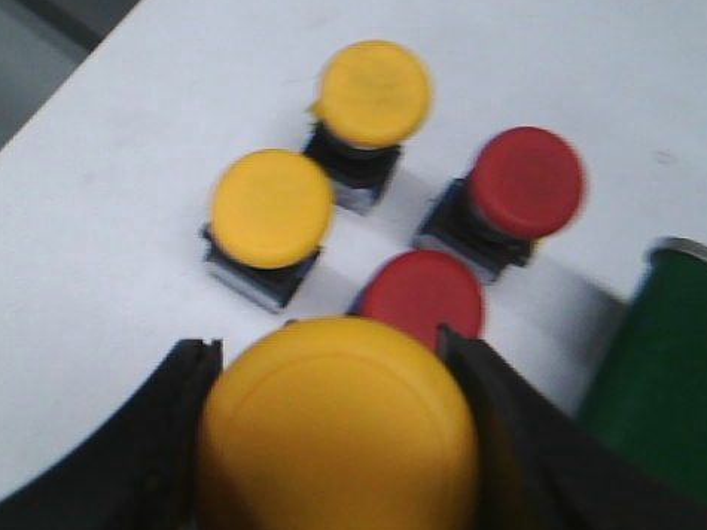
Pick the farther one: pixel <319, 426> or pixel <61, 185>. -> pixel <61, 185>
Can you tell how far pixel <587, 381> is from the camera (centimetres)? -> 30.0 cm
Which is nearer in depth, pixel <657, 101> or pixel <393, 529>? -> pixel <393, 529>
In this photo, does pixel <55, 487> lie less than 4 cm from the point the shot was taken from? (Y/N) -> N
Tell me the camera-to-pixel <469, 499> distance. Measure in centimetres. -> 10.1 cm
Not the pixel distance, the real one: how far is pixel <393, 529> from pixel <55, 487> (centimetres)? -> 4.3 cm
